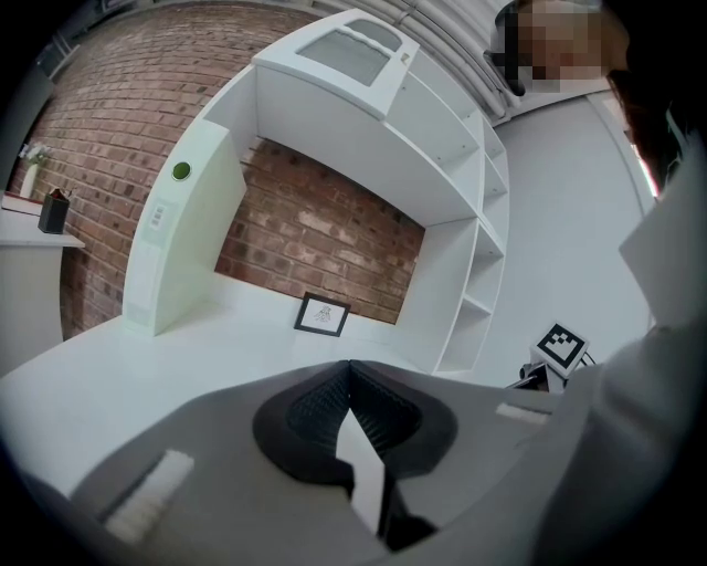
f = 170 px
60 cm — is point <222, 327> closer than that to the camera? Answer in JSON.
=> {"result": true}
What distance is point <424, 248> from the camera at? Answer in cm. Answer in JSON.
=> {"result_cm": 62.3}
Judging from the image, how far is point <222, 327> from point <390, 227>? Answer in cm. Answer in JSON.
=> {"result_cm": 66.3}
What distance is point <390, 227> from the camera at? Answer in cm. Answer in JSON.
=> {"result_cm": 67.2}
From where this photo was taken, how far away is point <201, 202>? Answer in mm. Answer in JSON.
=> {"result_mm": 195}
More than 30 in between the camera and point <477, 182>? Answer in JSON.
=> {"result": false}
